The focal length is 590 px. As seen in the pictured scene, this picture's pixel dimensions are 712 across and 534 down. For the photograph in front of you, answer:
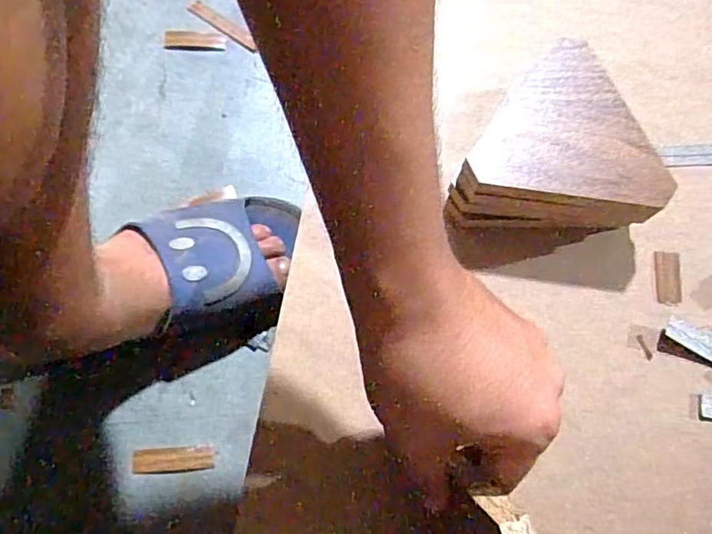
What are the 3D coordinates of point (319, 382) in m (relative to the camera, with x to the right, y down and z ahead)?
(-0.026, 0.081, 0.413)

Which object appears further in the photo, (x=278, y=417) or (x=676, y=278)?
(x=676, y=278)

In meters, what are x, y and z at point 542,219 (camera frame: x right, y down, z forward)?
(0.138, -0.035, 0.436)

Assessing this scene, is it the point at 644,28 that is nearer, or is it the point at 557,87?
the point at 557,87

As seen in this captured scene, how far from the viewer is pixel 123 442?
49.6cm

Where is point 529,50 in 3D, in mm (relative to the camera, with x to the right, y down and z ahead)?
(150, -188, 507)

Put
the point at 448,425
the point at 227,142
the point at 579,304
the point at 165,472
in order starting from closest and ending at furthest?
the point at 448,425 → the point at 579,304 → the point at 165,472 → the point at 227,142

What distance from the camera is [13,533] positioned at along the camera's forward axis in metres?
0.45

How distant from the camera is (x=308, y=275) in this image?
0.43 metres

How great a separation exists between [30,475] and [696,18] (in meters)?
0.69

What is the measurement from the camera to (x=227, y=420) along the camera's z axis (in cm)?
51.0

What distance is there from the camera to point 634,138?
0.41 metres

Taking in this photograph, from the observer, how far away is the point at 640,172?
0.40 meters

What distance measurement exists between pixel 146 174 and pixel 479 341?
1.392 ft

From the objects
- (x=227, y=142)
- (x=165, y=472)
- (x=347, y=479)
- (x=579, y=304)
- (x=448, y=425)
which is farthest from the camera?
(x=227, y=142)

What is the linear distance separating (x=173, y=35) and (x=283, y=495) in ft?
1.60

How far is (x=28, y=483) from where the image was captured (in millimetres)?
469

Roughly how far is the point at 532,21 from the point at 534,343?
0.34 m

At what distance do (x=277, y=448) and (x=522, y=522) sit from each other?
0.600 feet

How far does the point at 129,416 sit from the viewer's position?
50.2 centimetres

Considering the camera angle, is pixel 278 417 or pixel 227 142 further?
pixel 227 142

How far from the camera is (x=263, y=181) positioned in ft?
1.90

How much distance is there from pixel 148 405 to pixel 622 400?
38.2cm
